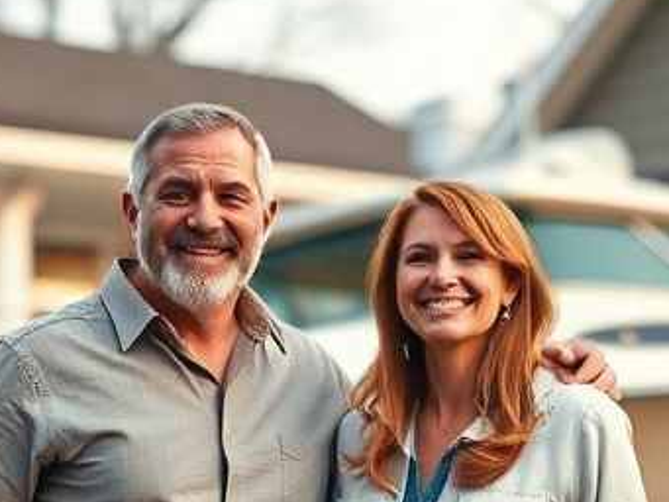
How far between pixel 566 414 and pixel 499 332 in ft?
0.56

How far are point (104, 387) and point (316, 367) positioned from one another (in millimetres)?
428

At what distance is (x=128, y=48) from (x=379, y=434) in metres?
28.0

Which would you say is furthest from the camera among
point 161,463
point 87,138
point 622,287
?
point 87,138

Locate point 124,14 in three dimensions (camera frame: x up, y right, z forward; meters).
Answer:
(3.73, -3.32, 31.26)

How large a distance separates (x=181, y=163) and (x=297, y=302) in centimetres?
463

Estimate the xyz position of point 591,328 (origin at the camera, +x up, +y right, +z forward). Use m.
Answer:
(-0.26, 0.85, 6.47)

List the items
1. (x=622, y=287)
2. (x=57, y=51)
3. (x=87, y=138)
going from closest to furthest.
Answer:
(x=622, y=287)
(x=87, y=138)
(x=57, y=51)

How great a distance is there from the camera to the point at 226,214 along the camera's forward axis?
9.45 feet

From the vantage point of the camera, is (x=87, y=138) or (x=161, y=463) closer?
(x=161, y=463)

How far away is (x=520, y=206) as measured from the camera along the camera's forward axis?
749cm

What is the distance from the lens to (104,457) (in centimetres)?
277

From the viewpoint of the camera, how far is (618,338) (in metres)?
6.55

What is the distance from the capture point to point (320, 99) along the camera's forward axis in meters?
20.1

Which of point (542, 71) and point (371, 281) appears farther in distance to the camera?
point (542, 71)

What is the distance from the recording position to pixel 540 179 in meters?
7.53

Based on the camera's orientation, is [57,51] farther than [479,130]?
Yes

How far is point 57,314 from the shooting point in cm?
291

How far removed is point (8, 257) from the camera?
12867mm

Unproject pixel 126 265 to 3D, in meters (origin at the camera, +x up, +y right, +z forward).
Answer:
(-0.02, -0.32, 3.02)

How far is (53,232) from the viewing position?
48.1 feet

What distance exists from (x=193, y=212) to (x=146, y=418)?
31 cm

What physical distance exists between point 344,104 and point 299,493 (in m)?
17.4
